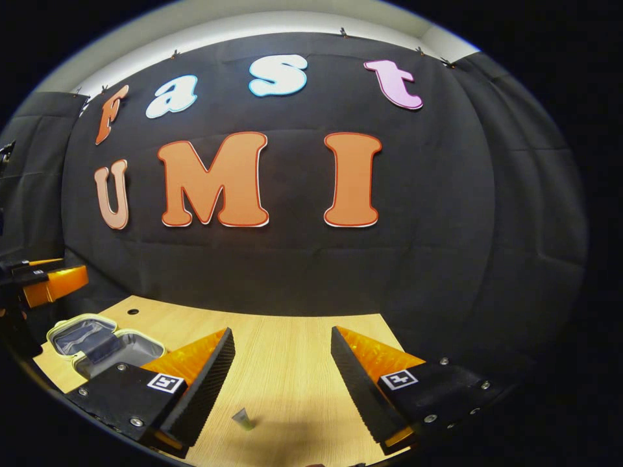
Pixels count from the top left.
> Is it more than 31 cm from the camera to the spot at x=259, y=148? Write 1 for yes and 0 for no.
1
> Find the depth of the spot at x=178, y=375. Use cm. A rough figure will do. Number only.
6
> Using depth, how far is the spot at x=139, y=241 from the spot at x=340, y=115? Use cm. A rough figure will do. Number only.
83
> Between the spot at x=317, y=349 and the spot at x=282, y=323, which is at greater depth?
spot at x=282, y=323
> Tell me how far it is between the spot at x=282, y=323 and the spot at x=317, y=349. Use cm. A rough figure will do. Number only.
18
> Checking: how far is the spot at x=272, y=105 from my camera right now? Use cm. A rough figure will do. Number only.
48
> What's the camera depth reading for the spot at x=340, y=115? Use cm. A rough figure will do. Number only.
50
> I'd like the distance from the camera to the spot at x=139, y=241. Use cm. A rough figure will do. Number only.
58
